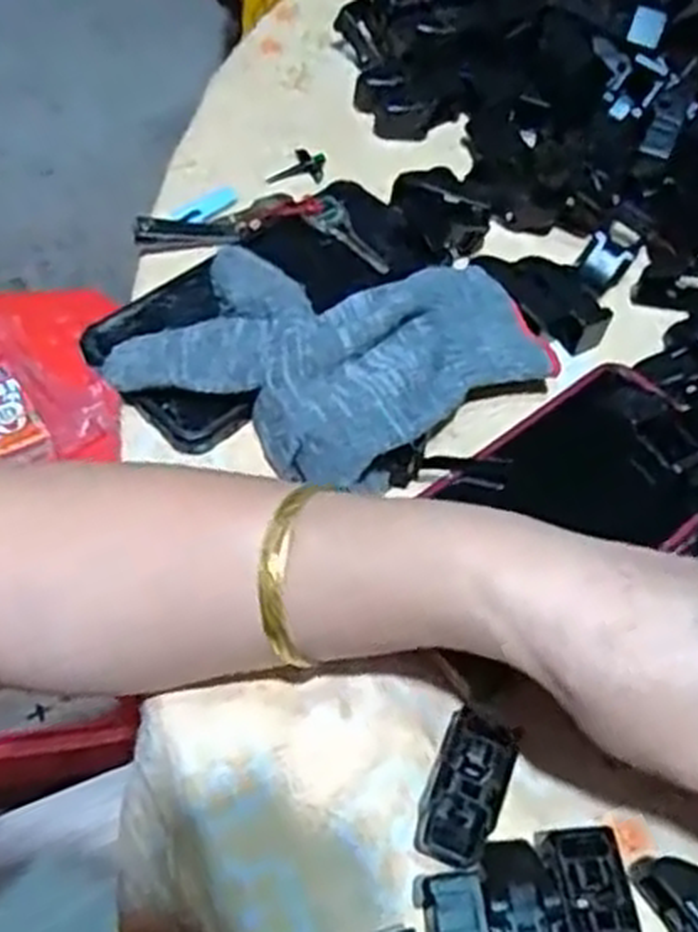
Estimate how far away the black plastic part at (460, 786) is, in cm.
30.7
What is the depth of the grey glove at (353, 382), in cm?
39.2
